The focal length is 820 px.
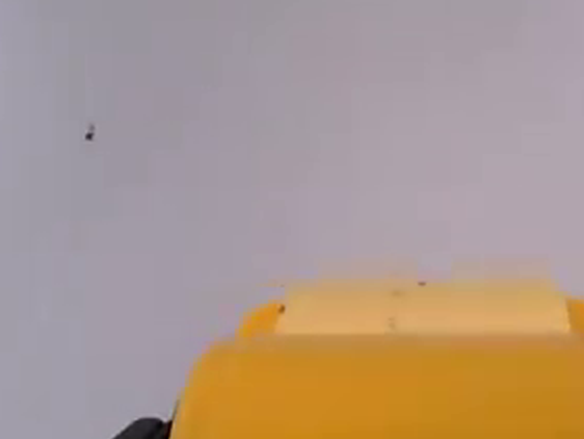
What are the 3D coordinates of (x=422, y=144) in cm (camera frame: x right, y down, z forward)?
(2.4, -1.4, 14.7)

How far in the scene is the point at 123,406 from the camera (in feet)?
0.434

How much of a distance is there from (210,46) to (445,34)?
0.048 m

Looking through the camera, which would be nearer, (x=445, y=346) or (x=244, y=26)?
(x=445, y=346)

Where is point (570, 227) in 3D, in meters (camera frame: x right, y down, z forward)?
(0.046, 0.002, 0.131)

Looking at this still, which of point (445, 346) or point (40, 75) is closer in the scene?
point (445, 346)

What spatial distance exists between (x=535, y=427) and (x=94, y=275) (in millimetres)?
96

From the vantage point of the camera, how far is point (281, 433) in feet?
0.233

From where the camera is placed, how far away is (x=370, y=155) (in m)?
0.148

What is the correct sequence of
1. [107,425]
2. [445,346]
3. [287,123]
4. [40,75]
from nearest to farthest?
[445,346] → [107,425] → [287,123] → [40,75]

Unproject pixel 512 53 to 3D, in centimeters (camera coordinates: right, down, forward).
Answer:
(4.3, -3.2, 15.4)

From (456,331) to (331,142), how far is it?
0.240 ft

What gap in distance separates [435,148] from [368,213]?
0.058ft

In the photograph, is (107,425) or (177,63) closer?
(107,425)

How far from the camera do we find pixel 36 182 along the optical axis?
0.161m

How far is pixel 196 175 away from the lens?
15.4 centimetres

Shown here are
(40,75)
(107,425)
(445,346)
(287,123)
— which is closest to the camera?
(445,346)

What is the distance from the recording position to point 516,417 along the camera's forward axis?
0.221 ft

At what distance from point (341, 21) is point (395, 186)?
0.043 meters

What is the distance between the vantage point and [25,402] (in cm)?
13.6

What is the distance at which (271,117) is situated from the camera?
0.158 metres

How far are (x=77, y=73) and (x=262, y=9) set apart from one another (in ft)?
0.132

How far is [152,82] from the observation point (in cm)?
16.9
